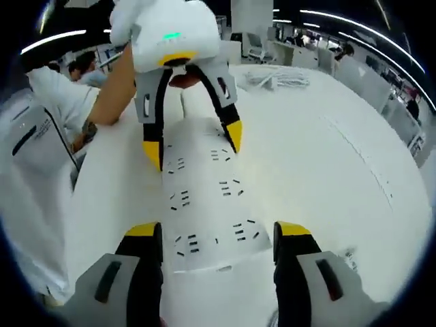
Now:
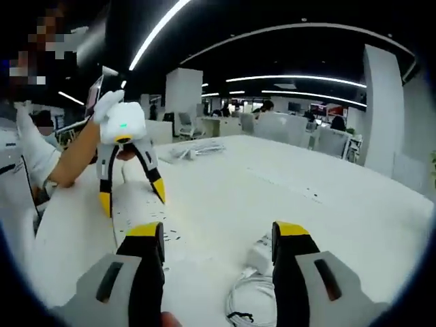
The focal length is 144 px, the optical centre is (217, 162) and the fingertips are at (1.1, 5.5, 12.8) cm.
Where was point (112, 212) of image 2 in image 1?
[162, 165]
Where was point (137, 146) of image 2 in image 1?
[204, 68]
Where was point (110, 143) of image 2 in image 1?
[150, 70]
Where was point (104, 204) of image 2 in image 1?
[151, 156]
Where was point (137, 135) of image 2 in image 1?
[203, 53]
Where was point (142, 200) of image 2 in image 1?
[206, 149]
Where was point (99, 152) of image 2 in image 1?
[138, 84]
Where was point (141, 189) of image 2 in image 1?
[207, 130]
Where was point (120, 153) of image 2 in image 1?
[176, 79]
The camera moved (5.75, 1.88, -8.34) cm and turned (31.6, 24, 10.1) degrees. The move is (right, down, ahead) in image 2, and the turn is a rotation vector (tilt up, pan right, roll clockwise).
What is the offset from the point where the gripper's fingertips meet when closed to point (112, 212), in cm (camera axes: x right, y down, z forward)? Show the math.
In image 1: (162, 165)
Lens distortion: too large to triangulate
Depth by eye ≈ 19.9 cm
Right of the camera ≈ -19.2 cm
Down from the camera ≈ 9.0 cm
From the fingertips = (right, down, depth) - fingertips = (-19.2, 9.0, 19.9) - (1.1, 5.5, 12.8) = (-20.3, 3.5, 7.1) cm
Between the fingers? no
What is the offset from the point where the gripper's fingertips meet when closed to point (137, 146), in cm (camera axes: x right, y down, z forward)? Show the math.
In image 1: (204, 68)
Lens distortion: too large to triangulate
Depth by eye ≈ 23.3 cm
Right of the camera ≈ -14.5 cm
Down from the camera ≈ -3.0 cm
From the fingertips = (right, down, depth) - fingertips = (-14.5, -3.0, 23.3) - (1.1, 5.5, 12.8) = (-15.6, -8.5, 10.5) cm
Between the fingers? no
